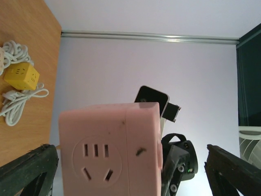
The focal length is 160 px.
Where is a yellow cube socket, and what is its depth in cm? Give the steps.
Location: (22, 76)
Edges: (19, 89), (23, 62)
Span in the image = √((23 − 19)² + (89 − 62)²) = 27 px
Actual span ≈ 8.0 cm
Depth = focal length × actual span ÷ span in the image = 160 × 8.0 ÷ 27 = 47.4 cm
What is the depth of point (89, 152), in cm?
8.6
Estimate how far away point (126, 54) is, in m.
0.84
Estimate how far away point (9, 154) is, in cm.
46.3
